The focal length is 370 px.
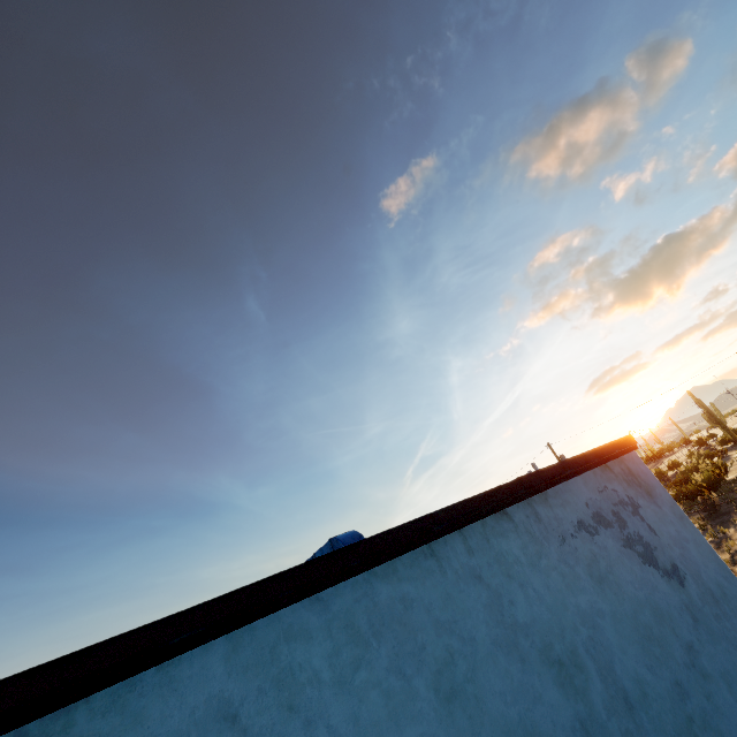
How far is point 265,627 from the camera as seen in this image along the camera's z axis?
2.94 meters

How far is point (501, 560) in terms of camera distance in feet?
13.5

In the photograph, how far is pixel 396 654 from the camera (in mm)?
3170

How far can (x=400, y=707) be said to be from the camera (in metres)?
2.96

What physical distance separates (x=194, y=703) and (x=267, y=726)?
1.78 feet

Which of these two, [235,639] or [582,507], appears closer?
[235,639]

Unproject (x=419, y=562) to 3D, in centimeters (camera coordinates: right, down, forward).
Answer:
(52, 197, 374)

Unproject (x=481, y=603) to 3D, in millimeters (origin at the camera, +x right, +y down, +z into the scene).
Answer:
(1147, 2382, 3727)

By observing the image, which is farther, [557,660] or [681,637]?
[681,637]

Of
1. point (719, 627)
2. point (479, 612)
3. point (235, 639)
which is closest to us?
point (235, 639)

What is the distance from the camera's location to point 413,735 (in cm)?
288

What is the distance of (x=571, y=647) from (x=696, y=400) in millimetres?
63857

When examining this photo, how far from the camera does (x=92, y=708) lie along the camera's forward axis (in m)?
2.35

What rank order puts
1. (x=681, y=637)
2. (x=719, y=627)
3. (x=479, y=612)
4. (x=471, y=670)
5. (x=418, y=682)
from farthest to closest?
(x=719, y=627) → (x=681, y=637) → (x=479, y=612) → (x=471, y=670) → (x=418, y=682)

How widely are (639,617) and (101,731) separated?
5325mm

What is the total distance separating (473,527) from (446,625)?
108 cm

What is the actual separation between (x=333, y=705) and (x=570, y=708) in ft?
7.64

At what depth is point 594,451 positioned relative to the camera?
229 inches

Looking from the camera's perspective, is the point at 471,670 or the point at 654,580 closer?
the point at 471,670

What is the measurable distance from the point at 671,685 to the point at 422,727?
10.1 ft

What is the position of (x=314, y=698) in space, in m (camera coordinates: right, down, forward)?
(-0.41, 2.50, 2.79)

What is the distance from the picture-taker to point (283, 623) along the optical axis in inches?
118

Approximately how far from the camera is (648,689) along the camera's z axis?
12.6 ft
